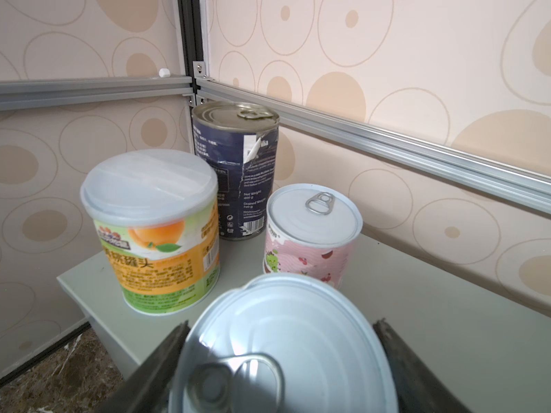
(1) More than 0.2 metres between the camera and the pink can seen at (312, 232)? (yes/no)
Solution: No.
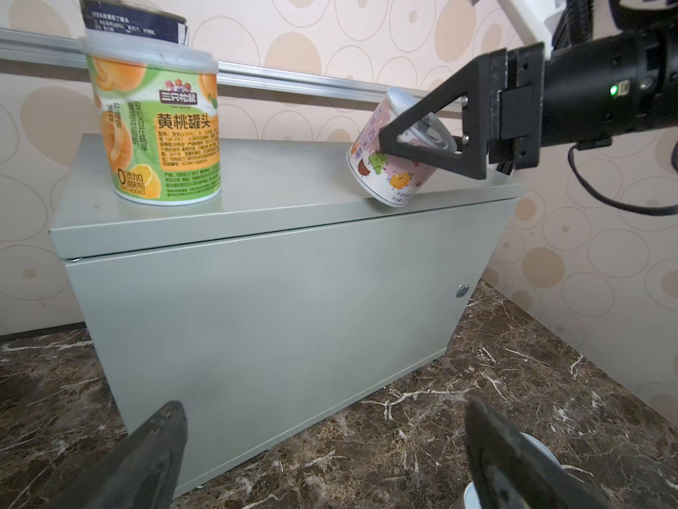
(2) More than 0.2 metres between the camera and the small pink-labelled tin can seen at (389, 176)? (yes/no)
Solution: Yes.
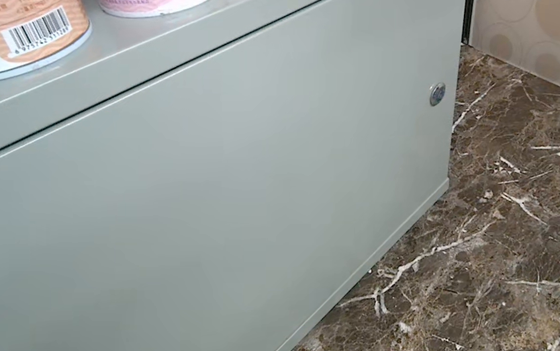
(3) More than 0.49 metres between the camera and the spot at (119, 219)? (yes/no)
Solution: No.
